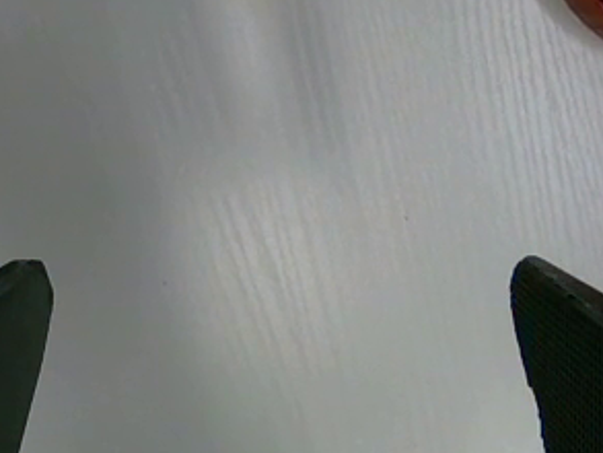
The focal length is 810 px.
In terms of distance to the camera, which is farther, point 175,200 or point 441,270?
point 441,270

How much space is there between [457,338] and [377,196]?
2.51 inches

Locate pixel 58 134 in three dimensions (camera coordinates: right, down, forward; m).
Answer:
(-0.079, -0.030, 0.257)

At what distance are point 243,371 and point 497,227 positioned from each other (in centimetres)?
10.4

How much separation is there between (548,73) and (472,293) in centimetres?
8.3

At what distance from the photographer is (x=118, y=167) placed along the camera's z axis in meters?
0.263

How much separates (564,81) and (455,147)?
0.146ft

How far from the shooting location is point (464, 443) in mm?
315

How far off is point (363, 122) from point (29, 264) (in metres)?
0.153

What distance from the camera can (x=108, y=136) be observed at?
0.259m

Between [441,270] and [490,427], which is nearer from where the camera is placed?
[441,270]

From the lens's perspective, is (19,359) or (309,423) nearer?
(19,359)

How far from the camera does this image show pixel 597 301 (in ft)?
0.391

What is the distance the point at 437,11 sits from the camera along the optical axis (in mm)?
266

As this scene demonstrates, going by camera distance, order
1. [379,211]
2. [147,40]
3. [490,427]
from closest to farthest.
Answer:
[147,40] < [379,211] < [490,427]

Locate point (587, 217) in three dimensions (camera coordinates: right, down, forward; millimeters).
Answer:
(104, -4, 297)

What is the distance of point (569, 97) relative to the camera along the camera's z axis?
0.928ft

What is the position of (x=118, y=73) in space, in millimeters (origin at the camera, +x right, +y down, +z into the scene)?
(-59, -49, 254)

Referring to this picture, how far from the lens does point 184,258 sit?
276mm

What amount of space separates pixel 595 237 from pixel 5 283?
232 mm

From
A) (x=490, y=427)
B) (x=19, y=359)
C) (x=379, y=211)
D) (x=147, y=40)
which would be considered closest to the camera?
(x=19, y=359)

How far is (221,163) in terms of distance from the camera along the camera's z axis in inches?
10.56

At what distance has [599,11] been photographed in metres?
0.265
